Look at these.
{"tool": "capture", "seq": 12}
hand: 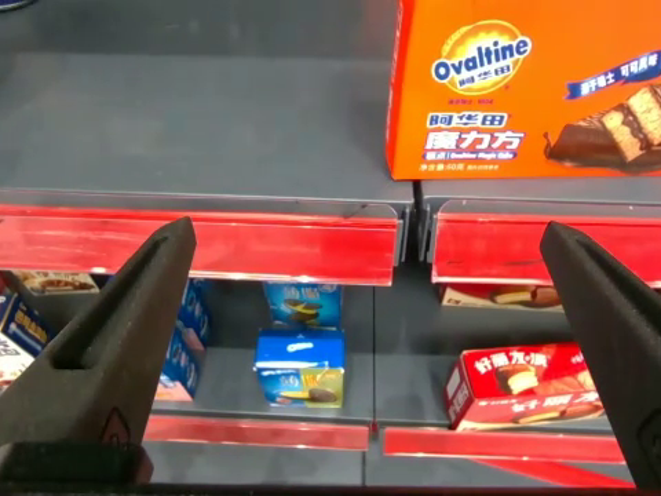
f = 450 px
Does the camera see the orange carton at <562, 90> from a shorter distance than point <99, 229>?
yes
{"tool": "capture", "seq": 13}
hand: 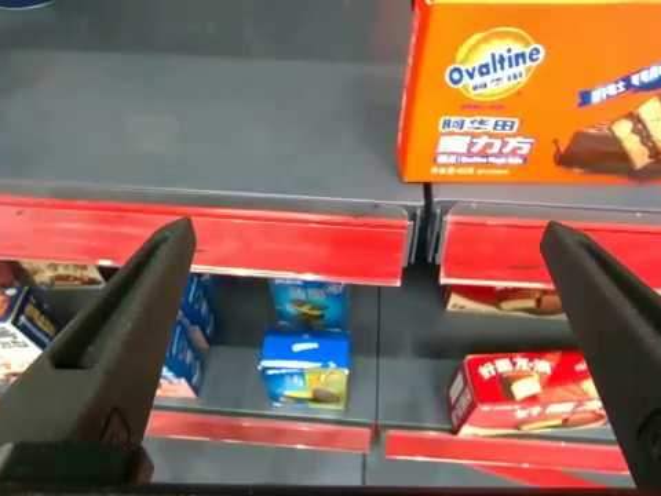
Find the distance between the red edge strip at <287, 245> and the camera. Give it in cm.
25.2 cm
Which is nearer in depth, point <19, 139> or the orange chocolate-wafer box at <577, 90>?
the orange chocolate-wafer box at <577, 90>
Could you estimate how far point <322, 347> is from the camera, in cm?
49.9 cm
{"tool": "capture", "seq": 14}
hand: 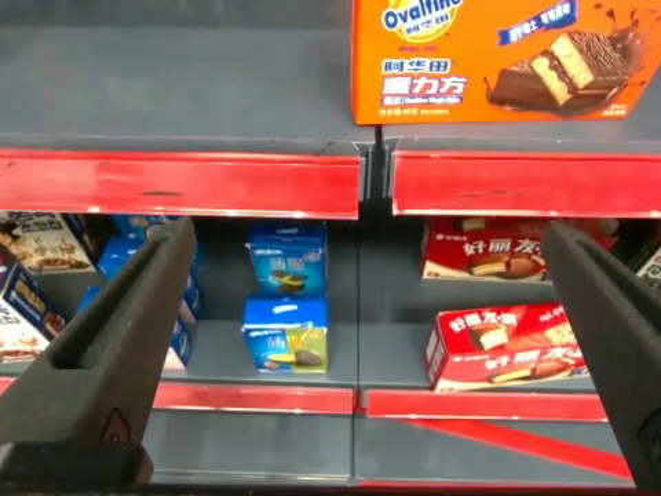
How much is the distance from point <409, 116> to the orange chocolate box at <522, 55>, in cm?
7.0 cm
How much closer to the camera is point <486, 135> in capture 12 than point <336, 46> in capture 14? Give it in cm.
12.8 cm
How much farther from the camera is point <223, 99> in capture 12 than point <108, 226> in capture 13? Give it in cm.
4.8 cm
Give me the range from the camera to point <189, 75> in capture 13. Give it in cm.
33.1 cm
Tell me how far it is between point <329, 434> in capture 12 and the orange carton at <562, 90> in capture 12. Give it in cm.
51.5 cm
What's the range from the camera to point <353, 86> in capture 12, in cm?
31.1 cm
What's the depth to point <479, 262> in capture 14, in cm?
66.7 cm
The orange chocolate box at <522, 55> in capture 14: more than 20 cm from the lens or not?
yes
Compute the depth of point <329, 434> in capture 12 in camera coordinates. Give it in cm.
59.2 cm
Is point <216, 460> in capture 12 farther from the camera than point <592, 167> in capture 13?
yes
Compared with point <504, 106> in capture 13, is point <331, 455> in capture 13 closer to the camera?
no
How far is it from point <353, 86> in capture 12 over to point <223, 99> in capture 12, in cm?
8.9 cm
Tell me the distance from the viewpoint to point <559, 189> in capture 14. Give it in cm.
27.3 cm
